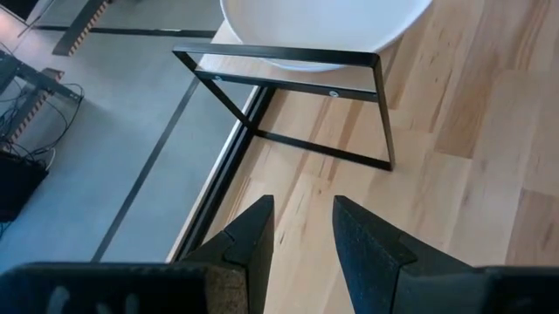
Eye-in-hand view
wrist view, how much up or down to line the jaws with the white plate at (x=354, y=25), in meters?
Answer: Up: 0.080 meters
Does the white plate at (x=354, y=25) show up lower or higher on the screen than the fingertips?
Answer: Higher
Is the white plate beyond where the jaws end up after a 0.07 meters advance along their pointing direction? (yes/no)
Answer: Yes
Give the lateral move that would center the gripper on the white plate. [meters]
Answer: Right: 0.050 meters
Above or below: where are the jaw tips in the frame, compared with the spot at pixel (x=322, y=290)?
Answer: Above
